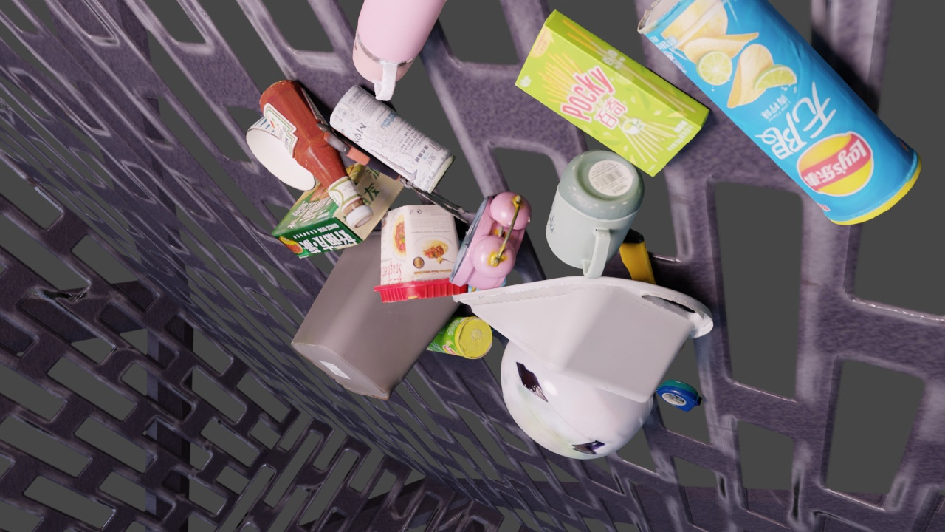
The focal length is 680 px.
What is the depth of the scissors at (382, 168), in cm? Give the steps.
Edges: (319, 128), (470, 222)
Physical span across the view ≈ 22.6 cm
Apparent span = √((470 − 319)² + (222 − 128)²) = 178 px
Distance from the camera = focal length × physical span ÷ apparent span = 680 × 22.6 ÷ 178 = 86.3 cm
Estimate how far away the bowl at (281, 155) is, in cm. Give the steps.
Edges: (252, 125), (306, 191)
Physical span across the view ≈ 11.9 cm
Apparent span = √((306 − 252)² + (191 − 125)²) = 85 px
Distance from the camera = focal length × physical span ÷ apparent span = 680 × 11.9 ÷ 85 = 95.2 cm
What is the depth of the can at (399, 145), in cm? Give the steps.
Edges: (338, 101), (443, 175)
Physical span across the view ≈ 15.3 cm
Apparent span = √((443 − 338)² + (175 − 101)²) = 128 px
Distance from the camera = focal length × physical span ÷ apparent span = 680 × 15.3 ÷ 128 = 81.3 cm
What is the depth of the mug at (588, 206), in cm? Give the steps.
Edges: (618, 154), (564, 262)
Physical span across the view ≈ 12.0 cm
Apparent span = √((618 − 564)² + (262 − 154)²) = 121 px
Distance from the camera = focal length × physical span ÷ apparent span = 680 × 12.0 ÷ 121 = 67.4 cm
